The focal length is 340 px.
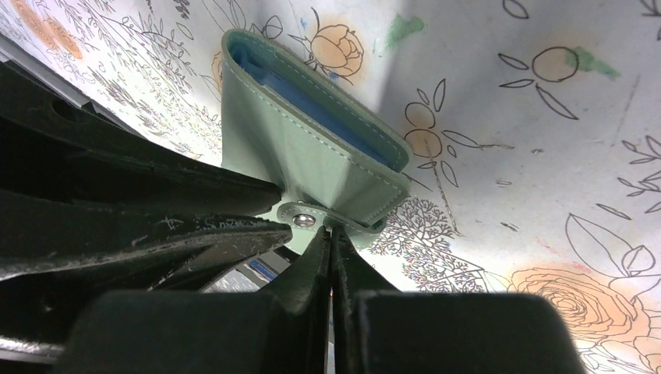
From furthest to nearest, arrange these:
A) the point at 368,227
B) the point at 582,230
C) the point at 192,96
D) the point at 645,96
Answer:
the point at 192,96 > the point at 368,227 > the point at 582,230 > the point at 645,96

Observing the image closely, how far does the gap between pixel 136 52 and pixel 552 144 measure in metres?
0.196

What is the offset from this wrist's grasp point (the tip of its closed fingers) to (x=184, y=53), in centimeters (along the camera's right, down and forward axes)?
(-6.7, -8.1, 0.2)

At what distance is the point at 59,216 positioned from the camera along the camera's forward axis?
0.262 ft

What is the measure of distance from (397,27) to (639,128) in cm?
5.8

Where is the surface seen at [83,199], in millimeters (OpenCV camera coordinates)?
(-80, 3, 107)

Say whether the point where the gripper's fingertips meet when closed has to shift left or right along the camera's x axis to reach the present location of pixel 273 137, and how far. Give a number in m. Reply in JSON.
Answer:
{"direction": "left", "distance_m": 0.021}

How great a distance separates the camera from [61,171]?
97mm

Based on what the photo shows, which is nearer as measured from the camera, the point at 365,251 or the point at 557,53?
the point at 557,53

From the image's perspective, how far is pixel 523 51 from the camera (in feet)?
0.239

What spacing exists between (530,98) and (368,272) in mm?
59

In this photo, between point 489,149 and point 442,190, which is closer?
point 489,149

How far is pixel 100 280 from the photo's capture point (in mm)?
105

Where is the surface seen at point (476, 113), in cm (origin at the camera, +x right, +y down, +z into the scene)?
(3.8, -2.1, 8.9)

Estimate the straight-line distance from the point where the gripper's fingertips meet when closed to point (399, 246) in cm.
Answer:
3.2

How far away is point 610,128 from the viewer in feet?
0.240

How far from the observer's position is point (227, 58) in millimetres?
106

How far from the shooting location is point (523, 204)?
100 mm

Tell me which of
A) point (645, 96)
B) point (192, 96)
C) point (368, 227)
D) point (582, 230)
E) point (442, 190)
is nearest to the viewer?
point (645, 96)

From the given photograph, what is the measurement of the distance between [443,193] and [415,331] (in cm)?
9.1

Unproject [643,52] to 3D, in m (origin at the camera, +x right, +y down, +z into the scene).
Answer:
(0.057, -0.026, 0.062)

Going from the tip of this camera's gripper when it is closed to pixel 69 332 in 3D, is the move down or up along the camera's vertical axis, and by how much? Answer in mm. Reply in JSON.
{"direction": "down", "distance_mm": 24}

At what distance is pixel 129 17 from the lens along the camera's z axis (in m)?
0.159

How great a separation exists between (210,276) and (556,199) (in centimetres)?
12.2

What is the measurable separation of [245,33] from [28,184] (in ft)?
0.257

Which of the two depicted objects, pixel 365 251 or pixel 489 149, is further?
pixel 365 251

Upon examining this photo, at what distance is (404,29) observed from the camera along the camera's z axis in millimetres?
85
